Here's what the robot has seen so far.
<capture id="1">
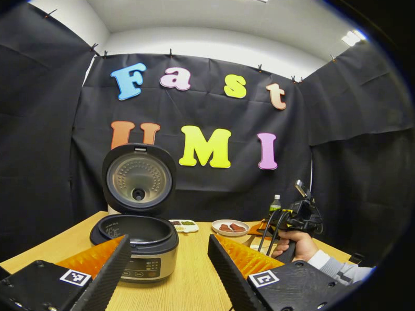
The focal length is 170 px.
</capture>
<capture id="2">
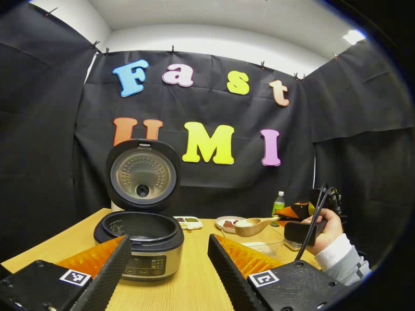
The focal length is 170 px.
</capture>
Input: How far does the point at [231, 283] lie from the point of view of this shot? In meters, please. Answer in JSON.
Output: {"result_m": 0.076}
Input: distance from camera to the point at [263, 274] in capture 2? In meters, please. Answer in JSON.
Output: {"result_m": 0.067}
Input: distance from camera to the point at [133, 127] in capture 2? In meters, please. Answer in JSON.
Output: {"result_m": 0.961}
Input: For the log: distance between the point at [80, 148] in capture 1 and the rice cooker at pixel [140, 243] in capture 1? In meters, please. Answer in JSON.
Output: {"result_m": 0.895}
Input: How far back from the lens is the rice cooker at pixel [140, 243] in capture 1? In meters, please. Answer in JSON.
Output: {"result_m": 0.291}
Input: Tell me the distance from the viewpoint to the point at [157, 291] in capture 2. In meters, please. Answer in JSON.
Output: {"result_m": 0.245}
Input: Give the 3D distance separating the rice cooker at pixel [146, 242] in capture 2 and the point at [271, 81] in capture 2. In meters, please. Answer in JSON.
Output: {"result_m": 1.362}
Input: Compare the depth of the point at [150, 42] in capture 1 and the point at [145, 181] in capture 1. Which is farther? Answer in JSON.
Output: {"result": "point at [150, 42] in capture 1"}
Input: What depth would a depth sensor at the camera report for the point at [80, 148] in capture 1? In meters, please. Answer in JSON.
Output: {"result_m": 0.829}
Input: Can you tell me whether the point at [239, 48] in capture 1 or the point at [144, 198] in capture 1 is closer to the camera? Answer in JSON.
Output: {"result": "point at [144, 198] in capture 1"}
